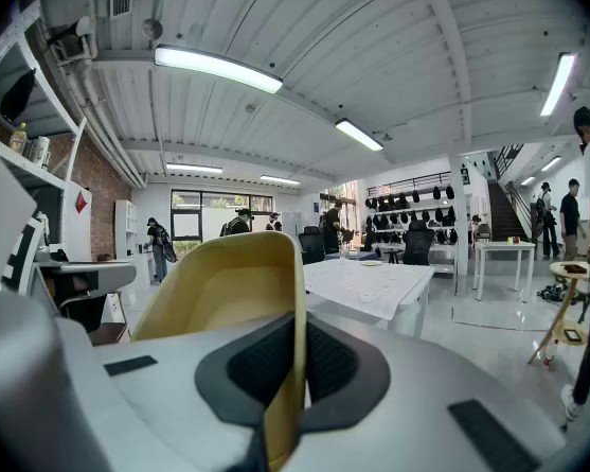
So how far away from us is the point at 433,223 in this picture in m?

2.74 m from the camera.

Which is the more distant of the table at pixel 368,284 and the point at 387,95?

The point at 387,95.

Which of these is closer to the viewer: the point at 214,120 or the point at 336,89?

The point at 336,89 is closer.

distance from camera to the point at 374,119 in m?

I'd say 2.23 m.

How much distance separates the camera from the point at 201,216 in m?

About 4.82 m from the camera.

